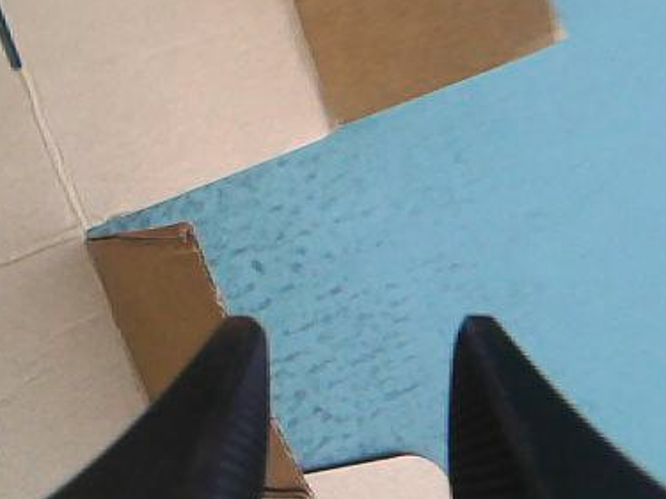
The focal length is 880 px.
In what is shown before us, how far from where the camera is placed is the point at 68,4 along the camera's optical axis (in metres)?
0.31

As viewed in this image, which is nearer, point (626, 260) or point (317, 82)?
point (317, 82)

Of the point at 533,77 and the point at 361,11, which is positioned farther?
the point at 533,77

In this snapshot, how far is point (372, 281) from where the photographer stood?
35.7cm

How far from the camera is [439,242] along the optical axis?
0.37m

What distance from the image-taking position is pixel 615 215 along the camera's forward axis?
40.6 centimetres

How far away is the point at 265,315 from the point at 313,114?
0.08 m

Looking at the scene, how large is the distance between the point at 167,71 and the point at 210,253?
69mm

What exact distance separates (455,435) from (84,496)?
2.08 inches

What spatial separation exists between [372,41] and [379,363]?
0.13 metres

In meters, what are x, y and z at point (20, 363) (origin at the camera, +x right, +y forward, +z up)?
(-0.106, 0.308, -0.038)

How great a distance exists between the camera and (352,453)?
0.35 meters

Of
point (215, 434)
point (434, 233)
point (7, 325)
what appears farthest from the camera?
point (434, 233)

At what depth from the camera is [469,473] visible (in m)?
0.11

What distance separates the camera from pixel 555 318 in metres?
0.39

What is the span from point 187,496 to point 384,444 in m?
0.29

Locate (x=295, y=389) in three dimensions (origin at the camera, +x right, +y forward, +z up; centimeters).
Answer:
(-1.4, 34.6, -5.3)

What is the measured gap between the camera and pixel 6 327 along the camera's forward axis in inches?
12.04

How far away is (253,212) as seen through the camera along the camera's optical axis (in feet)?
1.11

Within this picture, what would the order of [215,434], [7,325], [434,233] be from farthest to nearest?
[434,233], [7,325], [215,434]

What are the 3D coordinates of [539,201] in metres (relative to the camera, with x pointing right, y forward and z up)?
(0.091, 0.387, 0.021)

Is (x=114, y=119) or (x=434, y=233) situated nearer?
(x=114, y=119)

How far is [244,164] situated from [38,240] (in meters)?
0.08
